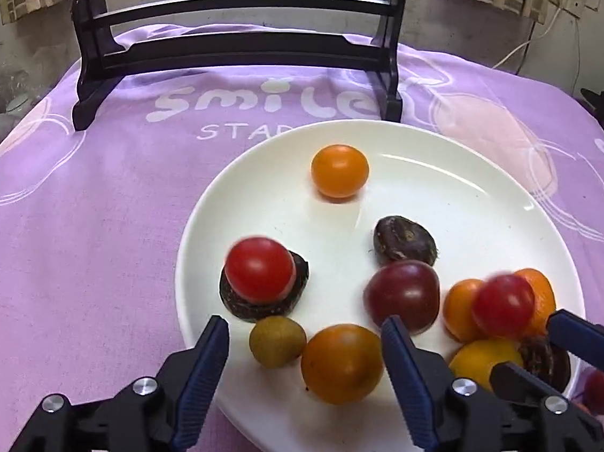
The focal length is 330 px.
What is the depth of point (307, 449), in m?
0.12
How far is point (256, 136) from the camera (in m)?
0.27
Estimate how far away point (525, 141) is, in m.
0.30
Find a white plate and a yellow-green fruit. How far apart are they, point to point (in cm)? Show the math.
White plate: at (485, 224), depth ≈ 22.6 cm
Yellow-green fruit: at (277, 339), depth ≈ 14.4 cm
Offset across the image ≈ 16.2 cm
Depth offset = 22.6 − 14.4 = 8.2 cm
Total distance = √(offset across the image² + depth offset²) = √(16.2² + 8.2²) = 18.2 cm
